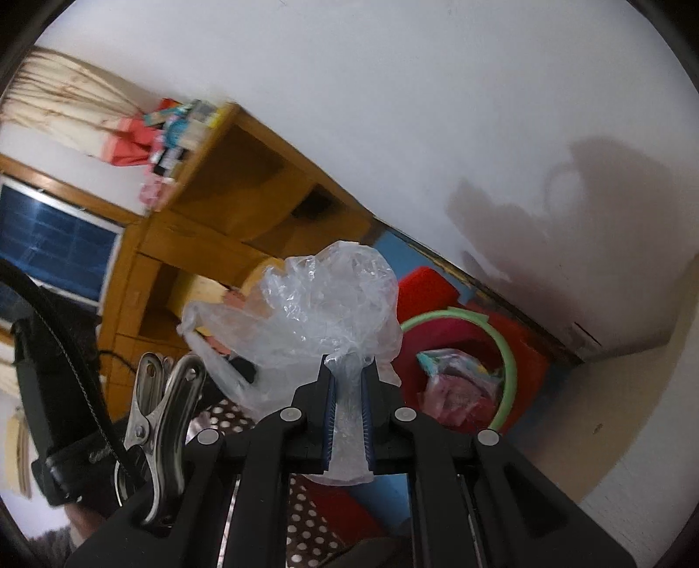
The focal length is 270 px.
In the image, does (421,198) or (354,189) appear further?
(354,189)

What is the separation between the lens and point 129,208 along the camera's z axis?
1268mm

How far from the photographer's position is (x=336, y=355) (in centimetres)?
11.8

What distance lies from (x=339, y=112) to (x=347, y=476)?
1.293 feet

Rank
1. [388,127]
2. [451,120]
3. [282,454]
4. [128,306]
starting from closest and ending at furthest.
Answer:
1. [282,454]
2. [451,120]
3. [388,127]
4. [128,306]

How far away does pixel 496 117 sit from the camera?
0.471 feet

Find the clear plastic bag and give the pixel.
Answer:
(315, 306)

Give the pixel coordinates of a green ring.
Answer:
(503, 345)

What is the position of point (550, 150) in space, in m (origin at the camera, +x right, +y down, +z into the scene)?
(0.144, -0.102, 0.130)

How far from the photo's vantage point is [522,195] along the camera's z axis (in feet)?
0.705

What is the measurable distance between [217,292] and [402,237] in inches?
55.51

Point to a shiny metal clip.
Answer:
(166, 402)

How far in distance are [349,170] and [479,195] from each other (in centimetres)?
38.8

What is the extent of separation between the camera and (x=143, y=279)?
4.116 feet

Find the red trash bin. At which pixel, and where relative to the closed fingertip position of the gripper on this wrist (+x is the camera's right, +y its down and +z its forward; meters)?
(529, 350), offset (0.389, 0.086, 0.345)

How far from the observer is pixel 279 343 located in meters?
0.138

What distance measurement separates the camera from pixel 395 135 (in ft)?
0.947

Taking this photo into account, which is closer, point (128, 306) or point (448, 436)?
point (448, 436)

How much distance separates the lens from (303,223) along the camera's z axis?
1281 millimetres

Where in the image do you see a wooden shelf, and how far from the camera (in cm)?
(245,188), 99.4 cm

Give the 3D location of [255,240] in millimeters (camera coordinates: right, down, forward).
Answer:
(-437, -247, 1204)

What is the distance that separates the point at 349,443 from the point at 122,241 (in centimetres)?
214.0
